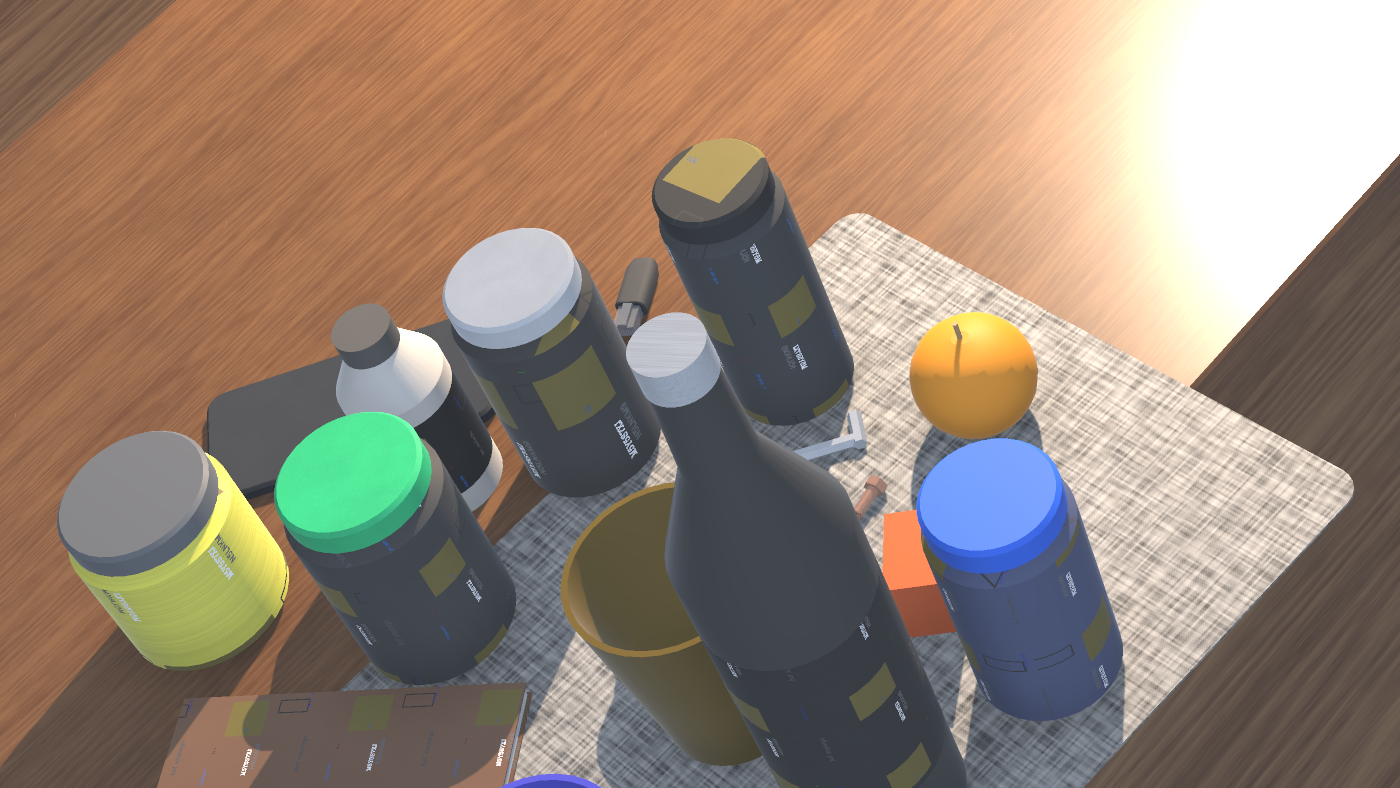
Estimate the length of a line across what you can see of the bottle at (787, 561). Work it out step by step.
Real size ≈ 7.4 cm
Edges: (684, 607), (862, 529)
Apparent size = √((862 - 684)² + (607 - 529)²) = 194 px
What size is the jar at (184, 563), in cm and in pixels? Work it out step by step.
Real size ≈ 11.9 cm
Edges: (97, 454), (249, 645)
Apparent size = √((249 - 97)² + (645 - 454)²) = 244 px
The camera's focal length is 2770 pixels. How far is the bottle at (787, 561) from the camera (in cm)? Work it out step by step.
Distance = focal length × real size / apparent size = 2770 × 7.4 / 194 = 105.7 cm
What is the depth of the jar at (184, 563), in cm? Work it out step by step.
Distance = focal length × real size / apparent size = 2770 × 11.9 / 244 = 135.1 cm
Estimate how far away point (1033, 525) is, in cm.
110.3
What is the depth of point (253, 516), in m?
1.352
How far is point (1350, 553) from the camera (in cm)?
208.5
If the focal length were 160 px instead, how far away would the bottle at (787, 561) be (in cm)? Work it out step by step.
Distance = focal length × real size / apparent size = 160 × 7.4 / 194 = 6.1 cm
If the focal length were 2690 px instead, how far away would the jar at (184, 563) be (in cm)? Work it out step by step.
Distance = focal length × real size / apparent size = 2690 × 11.9 / 244 = 131.2 cm
